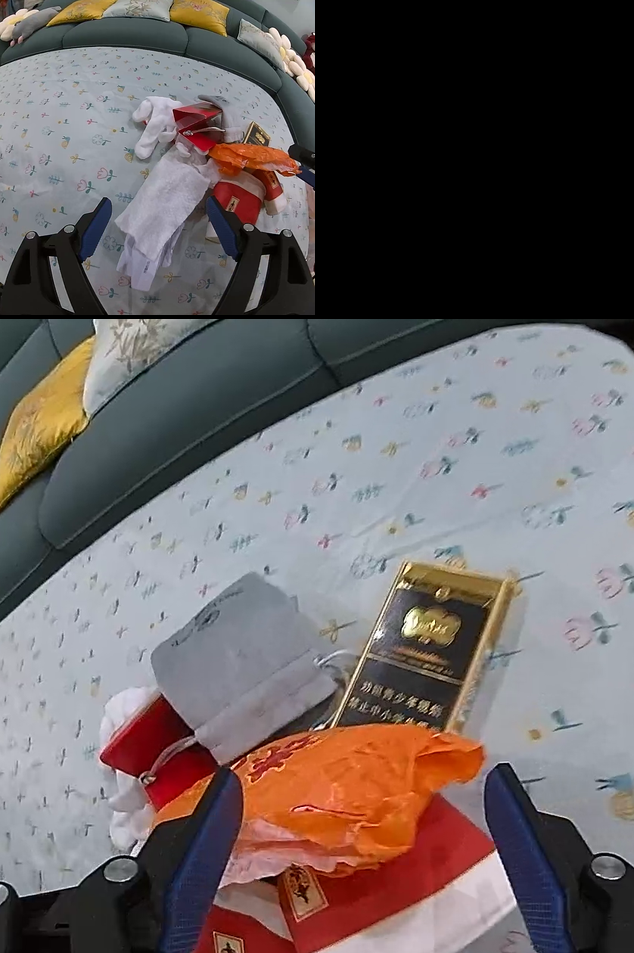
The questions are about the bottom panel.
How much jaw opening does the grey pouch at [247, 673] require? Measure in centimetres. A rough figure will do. Somewhere near 8cm.
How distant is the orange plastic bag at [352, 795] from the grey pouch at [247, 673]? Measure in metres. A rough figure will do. The distance is about 0.11m.
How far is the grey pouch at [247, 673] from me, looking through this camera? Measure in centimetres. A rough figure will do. Roughly 22cm from the viewpoint.
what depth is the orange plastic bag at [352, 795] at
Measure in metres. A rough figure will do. It's roughly 0.12m from the lens.
